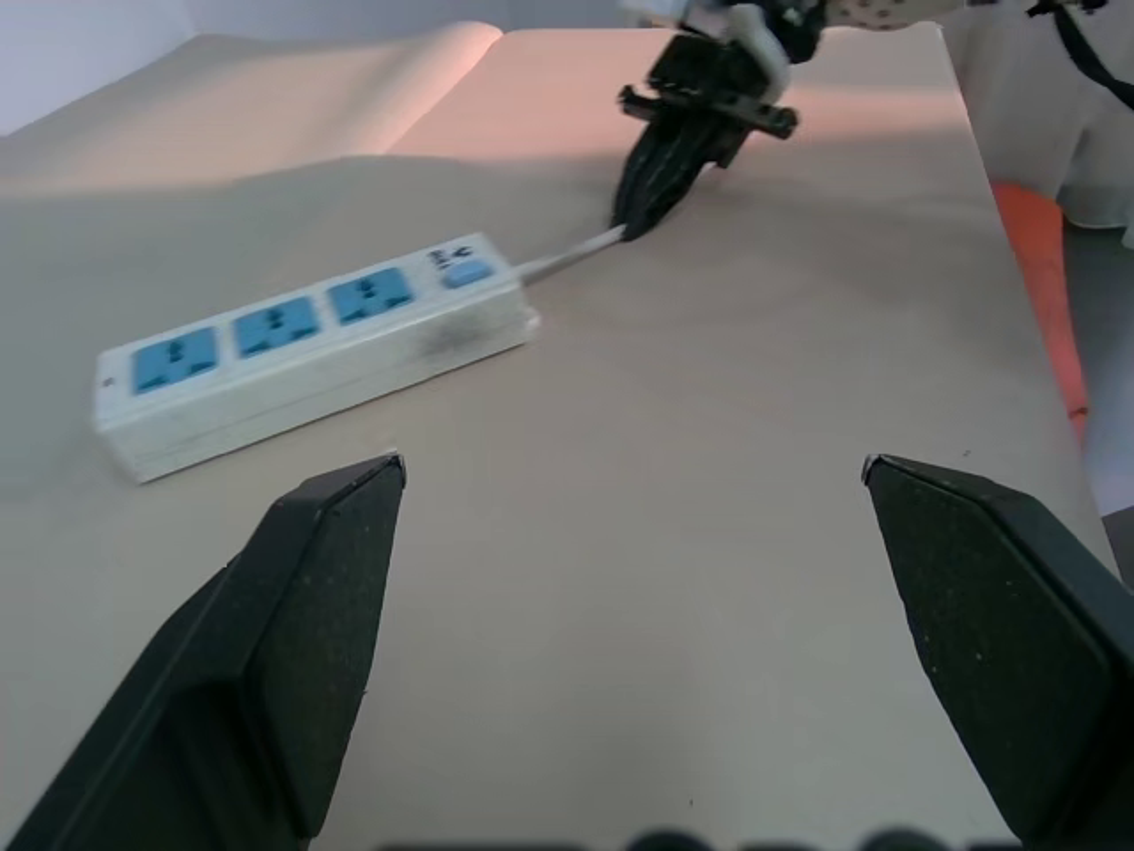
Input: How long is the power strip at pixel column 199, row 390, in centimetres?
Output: 18 centimetres
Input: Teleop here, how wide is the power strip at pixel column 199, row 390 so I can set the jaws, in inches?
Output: 2 inches
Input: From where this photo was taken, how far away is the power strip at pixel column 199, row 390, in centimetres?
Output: 27 centimetres
